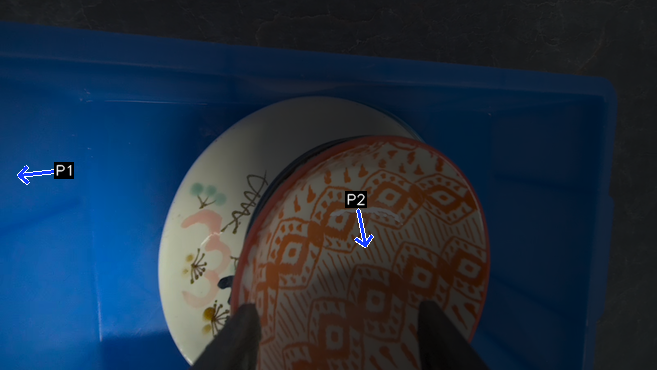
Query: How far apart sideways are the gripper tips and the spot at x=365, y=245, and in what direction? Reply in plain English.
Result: Best guess: 0.020m right.
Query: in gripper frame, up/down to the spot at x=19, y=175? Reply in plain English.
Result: About 0.025m up.
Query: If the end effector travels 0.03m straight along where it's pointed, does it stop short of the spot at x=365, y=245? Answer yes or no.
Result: yes
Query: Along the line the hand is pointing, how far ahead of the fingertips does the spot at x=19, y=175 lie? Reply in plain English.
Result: 0.052m more.
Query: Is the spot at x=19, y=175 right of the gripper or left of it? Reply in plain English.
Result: Left for the spot at x=19, y=175.
